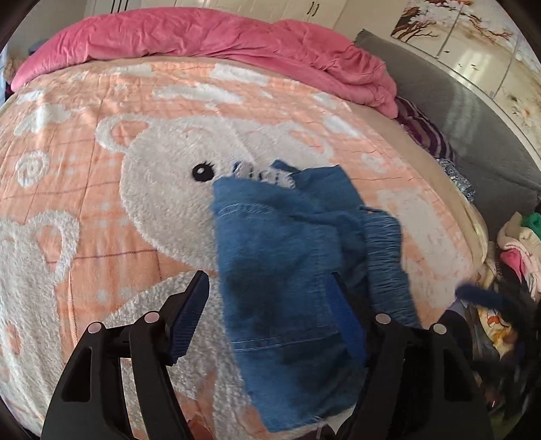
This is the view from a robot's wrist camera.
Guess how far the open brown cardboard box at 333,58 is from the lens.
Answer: I don't see the open brown cardboard box anywhere in the frame.
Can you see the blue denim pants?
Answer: Yes
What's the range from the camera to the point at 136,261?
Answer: About 133 mm
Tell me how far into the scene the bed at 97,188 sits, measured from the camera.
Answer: About 154 mm
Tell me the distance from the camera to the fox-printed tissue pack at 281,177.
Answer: I can't see the fox-printed tissue pack here.
